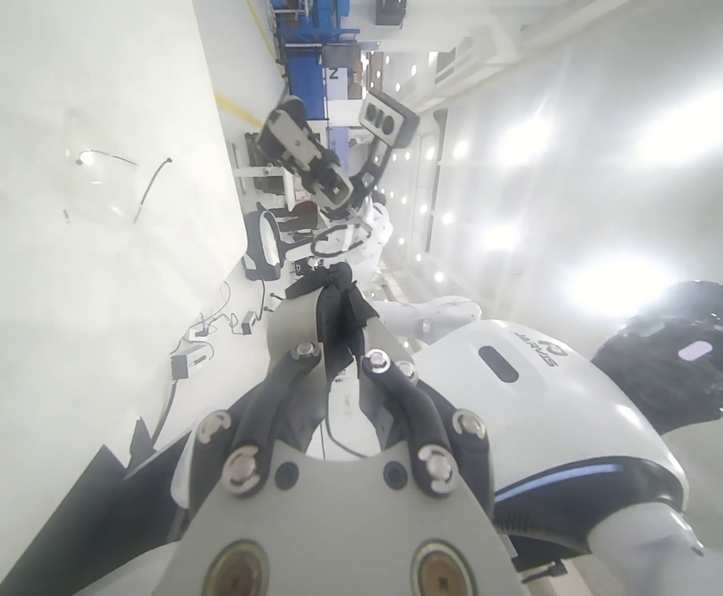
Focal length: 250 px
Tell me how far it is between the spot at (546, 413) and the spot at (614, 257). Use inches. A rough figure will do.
Roughly 171 in.

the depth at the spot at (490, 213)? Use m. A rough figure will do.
4.70 m from the camera.

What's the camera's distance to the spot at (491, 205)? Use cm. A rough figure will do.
Roughly 469 cm from the viewpoint.

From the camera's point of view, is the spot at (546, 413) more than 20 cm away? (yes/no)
Yes

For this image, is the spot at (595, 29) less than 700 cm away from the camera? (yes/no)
Yes

